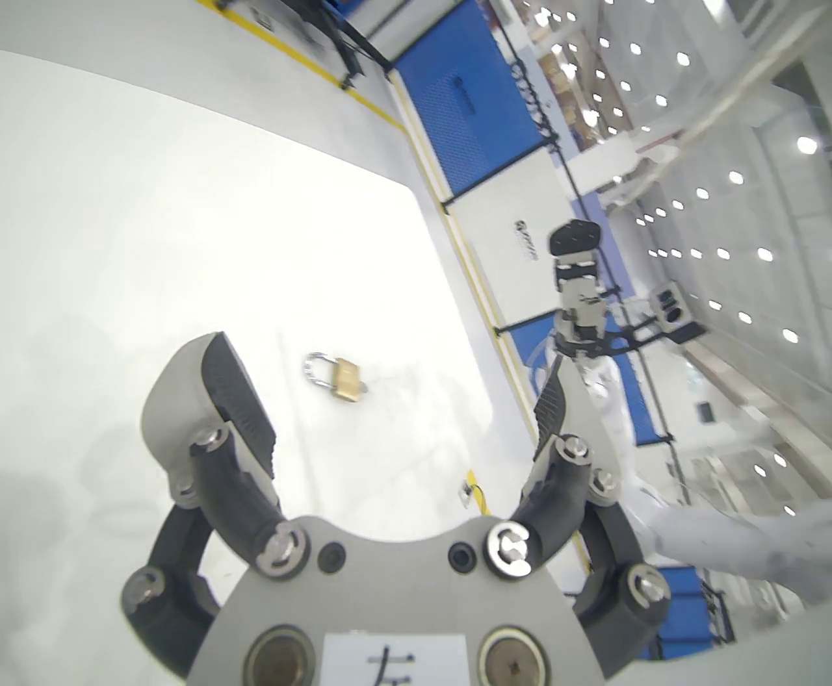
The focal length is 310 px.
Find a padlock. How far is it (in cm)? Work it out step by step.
Location: (345, 384)
Opposite edges: (329, 389), (344, 359)
Size in the image = sqrt((344 - 329)^2 + (389 - 359)^2) = 34 px
True size ≈ 4.0 cm
Depth = focal length * true size / size in the image = 310 * 4.0 / 34 = 36.5 cm
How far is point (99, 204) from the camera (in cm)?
21.8
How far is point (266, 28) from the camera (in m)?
1.61
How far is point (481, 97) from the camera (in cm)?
277.4
